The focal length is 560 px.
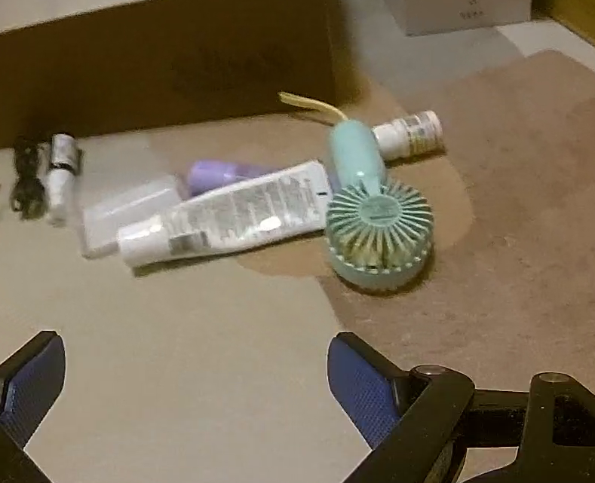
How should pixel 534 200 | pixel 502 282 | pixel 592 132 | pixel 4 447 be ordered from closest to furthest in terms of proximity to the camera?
1. pixel 4 447
2. pixel 502 282
3. pixel 534 200
4. pixel 592 132

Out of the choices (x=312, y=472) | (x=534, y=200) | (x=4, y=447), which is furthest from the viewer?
(x=534, y=200)

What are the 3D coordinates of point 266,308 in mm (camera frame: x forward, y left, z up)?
(333, 18, -40)

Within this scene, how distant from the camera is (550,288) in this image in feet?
1.031

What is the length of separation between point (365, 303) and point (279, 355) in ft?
0.191

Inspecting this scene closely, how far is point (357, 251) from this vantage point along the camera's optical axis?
0.319 m

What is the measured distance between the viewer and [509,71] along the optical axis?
1.465 ft

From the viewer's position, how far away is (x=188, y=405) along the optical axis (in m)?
0.298

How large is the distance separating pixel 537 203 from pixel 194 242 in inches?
8.98

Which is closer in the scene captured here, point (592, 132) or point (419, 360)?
point (419, 360)

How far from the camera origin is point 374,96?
448 millimetres

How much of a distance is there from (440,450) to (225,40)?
36.9 cm

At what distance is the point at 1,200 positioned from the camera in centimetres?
42.7

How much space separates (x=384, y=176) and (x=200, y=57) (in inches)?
6.57

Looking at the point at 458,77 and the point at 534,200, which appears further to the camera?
the point at 458,77

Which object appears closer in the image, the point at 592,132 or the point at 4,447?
the point at 4,447

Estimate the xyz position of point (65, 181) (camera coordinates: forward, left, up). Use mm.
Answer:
(407, 178, 45)

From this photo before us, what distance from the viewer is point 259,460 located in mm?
274

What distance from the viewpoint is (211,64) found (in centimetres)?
40.8

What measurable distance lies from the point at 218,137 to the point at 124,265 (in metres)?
0.133

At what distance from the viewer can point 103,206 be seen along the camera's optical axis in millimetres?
403

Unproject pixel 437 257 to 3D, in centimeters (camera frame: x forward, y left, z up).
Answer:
(34.1, -8.6, -1.0)

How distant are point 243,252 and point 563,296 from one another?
0.666ft
